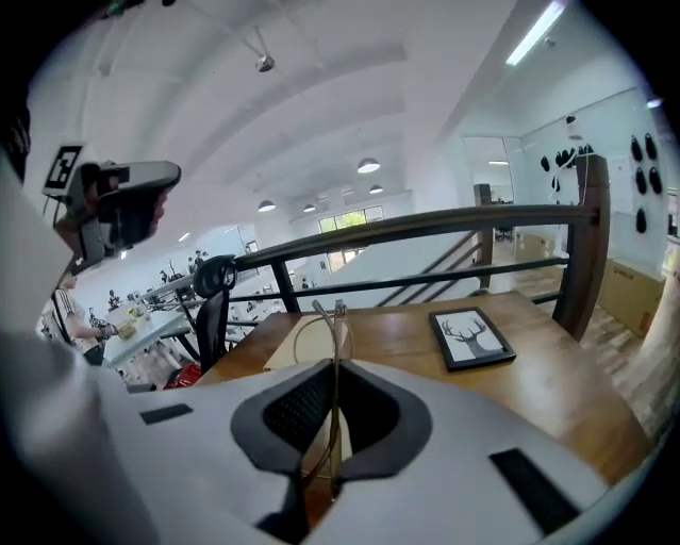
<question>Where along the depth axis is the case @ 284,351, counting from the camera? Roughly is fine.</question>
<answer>~36 cm</answer>
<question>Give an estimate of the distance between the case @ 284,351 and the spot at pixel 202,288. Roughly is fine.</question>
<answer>~41 cm</answer>
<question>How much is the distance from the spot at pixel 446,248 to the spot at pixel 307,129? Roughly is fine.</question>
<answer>~386 cm</answer>
